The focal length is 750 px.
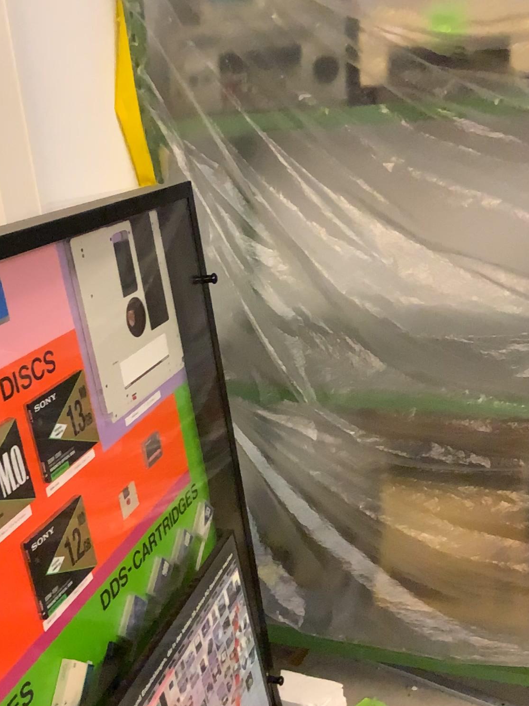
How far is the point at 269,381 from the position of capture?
1.91m

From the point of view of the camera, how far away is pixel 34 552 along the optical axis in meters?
1.18

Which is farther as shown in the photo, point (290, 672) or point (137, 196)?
point (290, 672)

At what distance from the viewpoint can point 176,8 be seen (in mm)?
1653

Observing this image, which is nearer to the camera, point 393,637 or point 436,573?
point 436,573

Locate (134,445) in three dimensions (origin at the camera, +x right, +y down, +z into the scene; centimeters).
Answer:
(-26, 18, 148)

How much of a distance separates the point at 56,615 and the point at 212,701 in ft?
1.48

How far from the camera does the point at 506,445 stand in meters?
1.70

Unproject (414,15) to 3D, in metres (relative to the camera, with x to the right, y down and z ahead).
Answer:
(0.31, -0.69, 1.55)

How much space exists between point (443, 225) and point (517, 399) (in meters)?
0.44

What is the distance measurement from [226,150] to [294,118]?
0.56 feet

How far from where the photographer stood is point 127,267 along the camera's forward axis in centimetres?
145

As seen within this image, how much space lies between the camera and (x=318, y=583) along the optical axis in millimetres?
2072

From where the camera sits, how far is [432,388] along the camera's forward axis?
1.77 metres

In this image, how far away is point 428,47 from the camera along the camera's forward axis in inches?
62.2

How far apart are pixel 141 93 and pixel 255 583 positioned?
119cm

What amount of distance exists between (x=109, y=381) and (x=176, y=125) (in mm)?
681

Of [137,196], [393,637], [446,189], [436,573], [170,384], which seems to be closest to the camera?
[137,196]

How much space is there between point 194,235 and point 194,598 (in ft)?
2.45

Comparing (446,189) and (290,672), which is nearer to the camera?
(446,189)

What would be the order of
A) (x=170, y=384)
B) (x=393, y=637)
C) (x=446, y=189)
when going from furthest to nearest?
(x=393, y=637) > (x=170, y=384) > (x=446, y=189)

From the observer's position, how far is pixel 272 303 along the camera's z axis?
5.99 ft

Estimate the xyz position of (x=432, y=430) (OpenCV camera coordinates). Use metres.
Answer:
(0.39, 0.18, 1.75)
